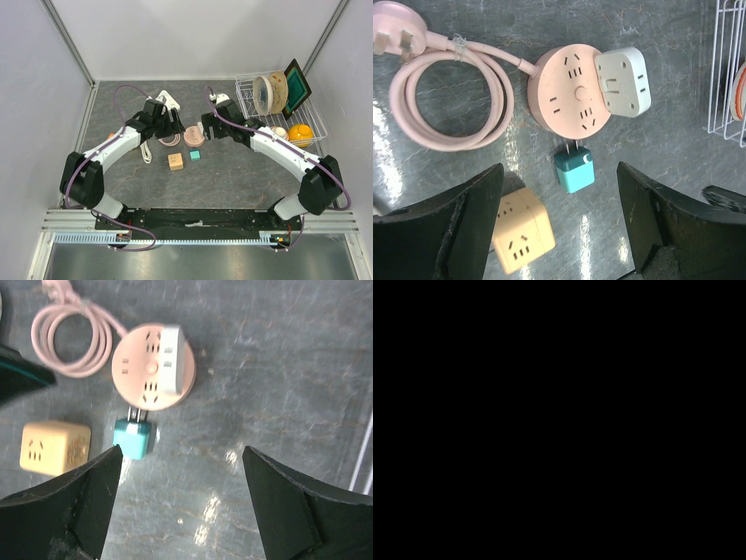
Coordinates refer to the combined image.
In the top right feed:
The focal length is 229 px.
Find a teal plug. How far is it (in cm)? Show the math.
Position in the image: (574, 169)
Edges: (566, 148), (585, 186)
Span in the image = sqrt((585 - 566)^2 + (186 - 148)^2) = 42 px
Real span ≈ 5.1 cm
Depth = focal length * real span / span in the image = 229 * 5.1 / 42 = 27.8 cm
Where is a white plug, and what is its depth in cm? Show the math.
Position in the image: (623, 81)
Edges: (617, 49), (629, 117)
Span in the image = sqrt((629 - 617)^2 + (117 - 49)^2) = 69 px
Real span ≈ 6.6 cm
Depth = focal length * real span / span in the image = 229 * 6.6 / 69 = 21.9 cm
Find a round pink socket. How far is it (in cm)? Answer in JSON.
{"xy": [570, 96], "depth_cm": 24.0}
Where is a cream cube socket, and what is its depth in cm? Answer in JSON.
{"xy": [522, 237], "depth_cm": 21.6}
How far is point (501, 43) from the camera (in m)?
0.22
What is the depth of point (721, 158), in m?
0.49
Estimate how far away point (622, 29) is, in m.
0.29
